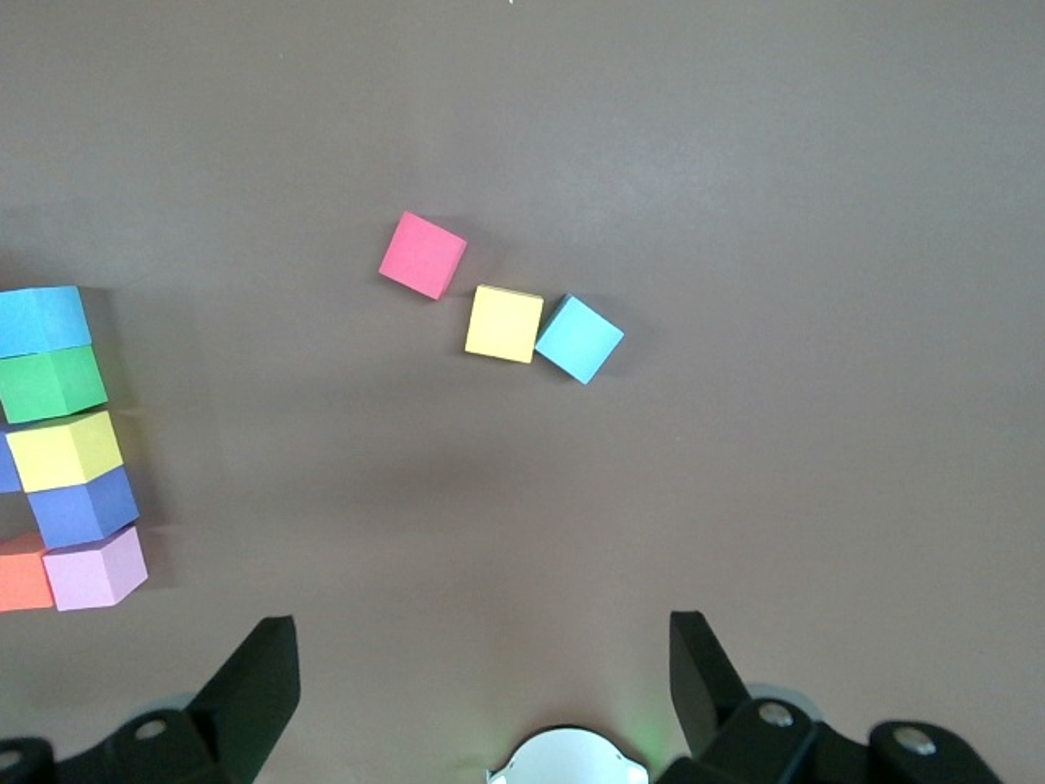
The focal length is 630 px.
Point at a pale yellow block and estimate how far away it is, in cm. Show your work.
Location: (506, 317)
Opposite edges: (470, 317), (536, 330)
Span in pixels = sqrt((536 - 470)^2 + (330 - 317)^2) = 67 px
Actual span: about 6.1 cm
Distance from the camera = focal length * actual span / span in pixels = 630 * 6.1 / 67 = 57.4 cm
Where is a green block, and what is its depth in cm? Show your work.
Location: (44, 384)
Opposite edges: (46, 353), (56, 415)
Span in pixels = sqrt((56 - 46)^2 + (415 - 353)^2) = 63 px
Actual span: about 5.9 cm
Distance from the camera = focal length * actual span / span in pixels = 630 * 5.9 / 63 = 59.0 cm
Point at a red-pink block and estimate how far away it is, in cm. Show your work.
Location: (422, 257)
Opposite edges: (392, 241), (454, 270)
Span in pixels = sqrt((454 - 392)^2 + (270 - 241)^2) = 68 px
Actual span: about 6.1 cm
Distance from the camera = focal length * actual span / span in pixels = 630 * 6.1 / 68 = 56.5 cm
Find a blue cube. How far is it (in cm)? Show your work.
Location: (578, 338)
Opposite edges: (549, 319), (604, 359)
Span in pixels = sqrt((604 - 549)^2 + (359 - 319)^2) = 68 px
Actual span: about 6.3 cm
Distance from the camera = focal length * actual span / span in pixels = 630 * 6.3 / 68 = 58.4 cm
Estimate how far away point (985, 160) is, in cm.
59.8
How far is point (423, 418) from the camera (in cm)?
65.7
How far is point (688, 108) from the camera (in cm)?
59.1
